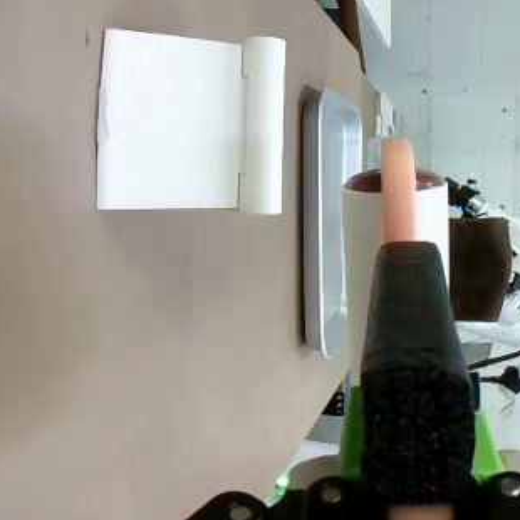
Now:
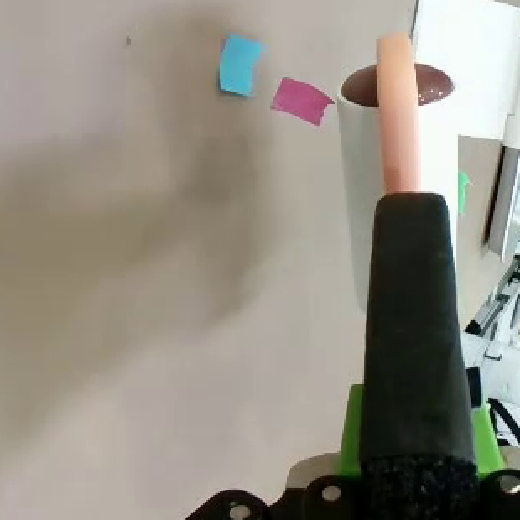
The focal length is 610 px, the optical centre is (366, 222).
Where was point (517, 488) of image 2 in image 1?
on the gripper
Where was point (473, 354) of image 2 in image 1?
hidden
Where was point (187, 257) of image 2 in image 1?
out of view
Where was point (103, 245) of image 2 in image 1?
out of view
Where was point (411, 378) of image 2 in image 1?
on the gripper
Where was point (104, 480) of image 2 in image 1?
out of view
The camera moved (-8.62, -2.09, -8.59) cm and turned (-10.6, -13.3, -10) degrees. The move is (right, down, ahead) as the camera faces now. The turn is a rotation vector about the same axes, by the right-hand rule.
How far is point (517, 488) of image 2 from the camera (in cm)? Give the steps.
Match in image 1: it moves with the camera, so can't triangulate
Depth by eye ≈ 9.7 cm
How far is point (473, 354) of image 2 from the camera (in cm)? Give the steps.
Match in image 1: hidden, so can't triangulate
Depth by eye ≈ 113.5 cm
